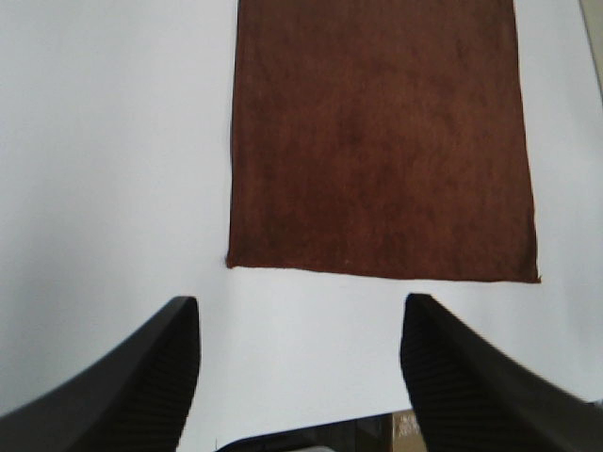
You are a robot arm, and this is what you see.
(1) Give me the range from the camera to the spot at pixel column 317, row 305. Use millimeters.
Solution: 318 millimeters
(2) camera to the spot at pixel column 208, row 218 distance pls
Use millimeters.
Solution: 286 millimeters
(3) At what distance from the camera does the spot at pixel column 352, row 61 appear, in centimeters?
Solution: 37.7 centimeters
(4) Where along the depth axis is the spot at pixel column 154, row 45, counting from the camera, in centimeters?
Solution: 28.8 centimeters
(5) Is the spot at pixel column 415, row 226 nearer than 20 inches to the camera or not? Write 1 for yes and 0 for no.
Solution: 1
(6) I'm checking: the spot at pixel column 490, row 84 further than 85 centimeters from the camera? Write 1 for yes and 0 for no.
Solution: 0
